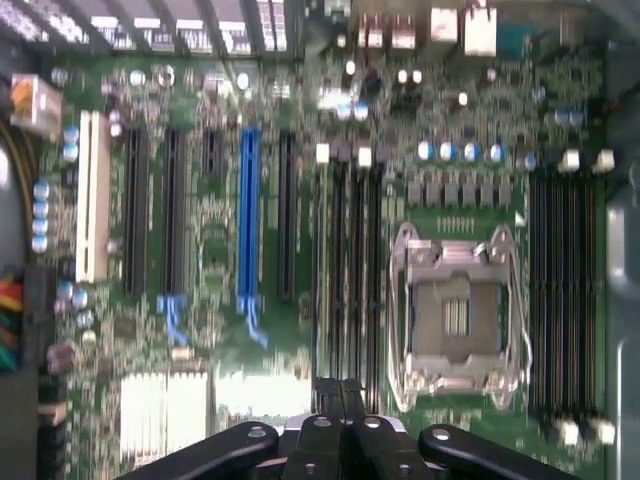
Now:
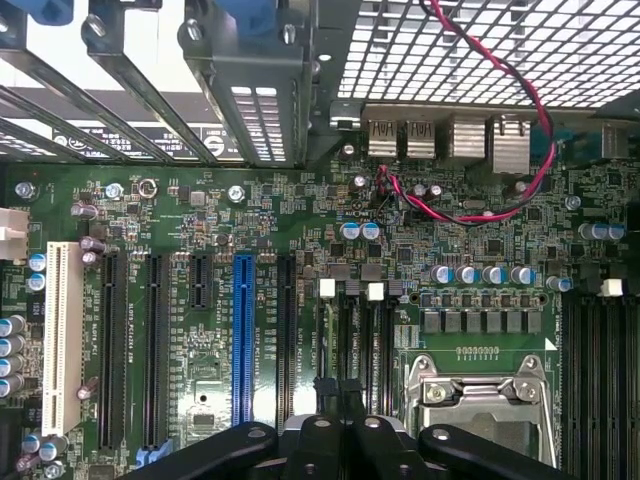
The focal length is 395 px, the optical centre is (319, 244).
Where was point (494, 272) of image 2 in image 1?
[469, 151]
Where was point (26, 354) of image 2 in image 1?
[60, 219]
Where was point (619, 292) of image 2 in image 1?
[577, 162]
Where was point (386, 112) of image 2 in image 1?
[373, 2]
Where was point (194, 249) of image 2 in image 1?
[207, 129]
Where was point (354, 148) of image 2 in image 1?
[346, 42]
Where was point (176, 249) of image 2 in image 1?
[191, 129]
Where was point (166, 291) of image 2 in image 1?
[182, 164]
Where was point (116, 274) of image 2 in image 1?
[139, 147]
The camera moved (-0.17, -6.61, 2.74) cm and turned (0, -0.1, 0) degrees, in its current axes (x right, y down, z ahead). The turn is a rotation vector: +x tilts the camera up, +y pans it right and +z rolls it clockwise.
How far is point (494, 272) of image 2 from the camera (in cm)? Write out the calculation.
In image 1: (469, 151)
Lens distortion: small
Corrected for the turn = (469, 151) rotated by (0, 0.1, 0) degrees = (470, 151)
Parallax in y = 151 - 272 = -121 px
Pixels from centre = 151 - 244 = -93 px
Depth = (focal length * move down - pixels from centre * move ahead) / parallax = (395 * (-6.61) - (-93) * 2.74) / (-121) = (-2610.95 - (-254.82)) / (-121) = -2356.13 / (-121) = 19.5 cm
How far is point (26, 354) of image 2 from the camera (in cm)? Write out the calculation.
In image 1: (60, 219)
Lens distortion: small
Corrected for the turn = (60, 219) rotated by (0, 0.1, 0) degrees = (61, 219)
Parallax in y = 219 - 354 = -135 px
Pixels from centre = 219 - 244 = -25 px
Depth = (focal length * move down - pixels from centre * move ahead) / parallax = (395 * (-6.61) - (-25) * 2.74) / (-135) = (-2610.95 - (-68.5)) / (-135) = -2542.45 / (-135) = 18.8 cm
